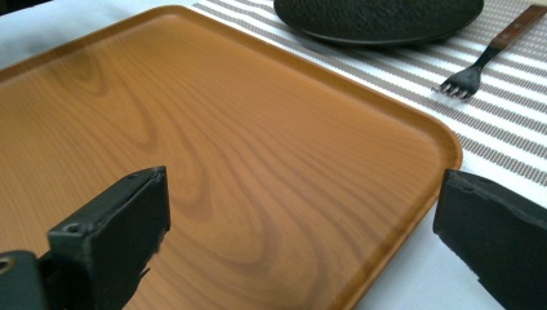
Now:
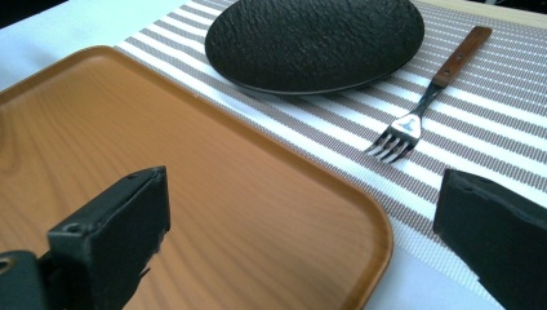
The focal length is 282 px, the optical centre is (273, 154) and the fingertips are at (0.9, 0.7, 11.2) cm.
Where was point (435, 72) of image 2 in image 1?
[491, 41]
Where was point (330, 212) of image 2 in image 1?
[396, 137]
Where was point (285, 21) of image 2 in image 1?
out of view
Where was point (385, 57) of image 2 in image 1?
[443, 23]
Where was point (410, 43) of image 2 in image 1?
[470, 11]
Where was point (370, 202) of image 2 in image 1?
[438, 125]
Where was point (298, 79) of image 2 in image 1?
[362, 36]
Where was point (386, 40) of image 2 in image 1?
[444, 11]
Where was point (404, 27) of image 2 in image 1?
[464, 1]
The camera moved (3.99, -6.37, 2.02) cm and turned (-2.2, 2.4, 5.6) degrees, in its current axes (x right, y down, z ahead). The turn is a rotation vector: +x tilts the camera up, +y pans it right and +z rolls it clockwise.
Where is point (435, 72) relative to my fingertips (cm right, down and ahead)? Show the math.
In image 1: (491, 41)
Lens distortion: small
Corrected for the turn = (491, 41) rotated by (2.2, -2.4, -5.6) degrees = (464, 12)
Parallax in y = 12 - 72 = -60 px
Pixels from centre = 12 - 154 = -142 px
Depth = (focal length * move down - pixels from centre * move ahead) / parallax = (282 * (-6.37) - (-142) * 2.02) / (-60) = (-1796.34 - (-286.84)) / (-60) = -1509.5 / (-60) = 25.2 cm
Right of the camera ~ 14.7 cm
Down from the camera ~ -7.4 cm
Offset = (right, down, depth) - fingertips = (14.7, -7.4, 25.2) - (0.9, 0.7, 11.2) = (13.8, -8.1, 14.0) cm
Between the fingers? no
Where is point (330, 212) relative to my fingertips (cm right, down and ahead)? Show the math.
In image 1: (396, 137)
Lens distortion: small
Corrected for the turn = (396, 137) rotated by (2.2, -2.4, -5.6) degrees = (380, 115)
Parallax in y = 115 - 212 = -97 px
Pixels from centre = 115 - 154 = -39 px
Depth = (focal length * move down - pixels from centre * move ahead) / parallax = (282 * (-6.37) - (-39) * 2.02) / (-97) = (-1796.34 - (-78.78)) / (-97) = -1717.56 / (-97) = 17.7 cm
Right of the camera = (x - centre x) * depth / focal length = (330 - 273) * 17.7 / 282 = 3.6 cm
Down from the camera = (y - centre y) * depth / focal length = (212 - 154) * 17.7 / 282 = 3.6 cm
Offset = (right, down, depth) - fingertips = (3.6, 3.6, 17.7) - (0.9, 0.7, 11.2) = (2.7, 2.9, 6.5) cm
Between the fingers? no
